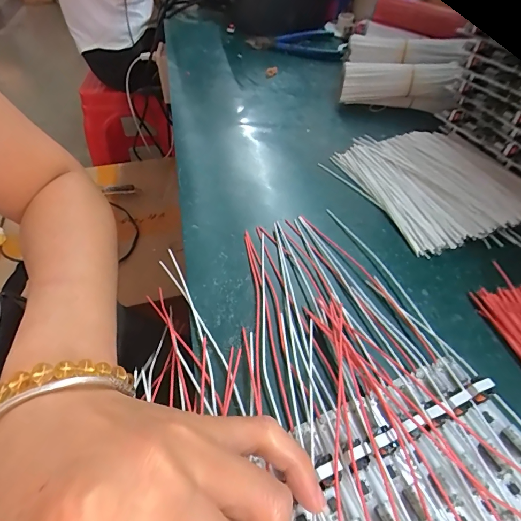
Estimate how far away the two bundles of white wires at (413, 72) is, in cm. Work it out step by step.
Opposite edges: (344, 64), (461, 77)
True span: about 12.5 cm
Span in pixels = sqrt((461 - 344)^2 + (77 - 64)^2) = 118 px
Focal length: about 350 px
Depth = focal length * true span / span in pixels = 350 * 12.5 / 118 = 37.1 cm
